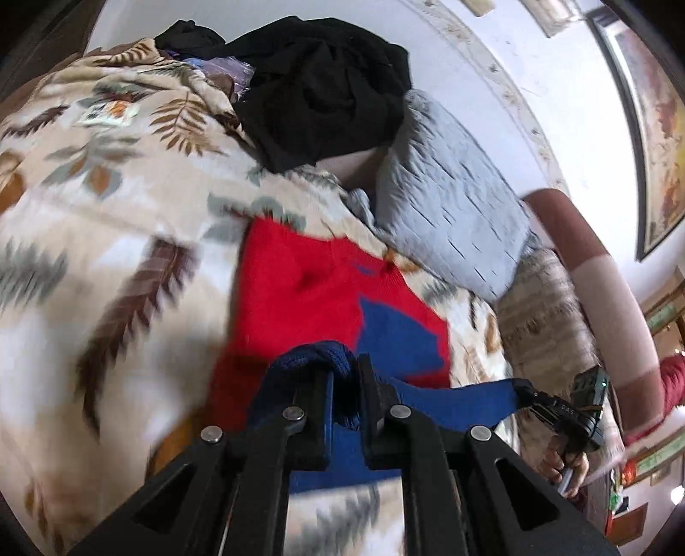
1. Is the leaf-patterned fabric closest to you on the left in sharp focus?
No, the leaf-patterned fabric on the near left looks blurry.
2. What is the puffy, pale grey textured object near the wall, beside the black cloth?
It is a pale grey pillow or cushion.
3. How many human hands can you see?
One hand
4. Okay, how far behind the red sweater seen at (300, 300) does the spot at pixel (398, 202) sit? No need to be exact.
~7 in
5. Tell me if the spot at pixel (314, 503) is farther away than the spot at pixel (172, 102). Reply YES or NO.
NO
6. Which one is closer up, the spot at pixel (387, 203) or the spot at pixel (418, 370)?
The spot at pixel (418, 370)
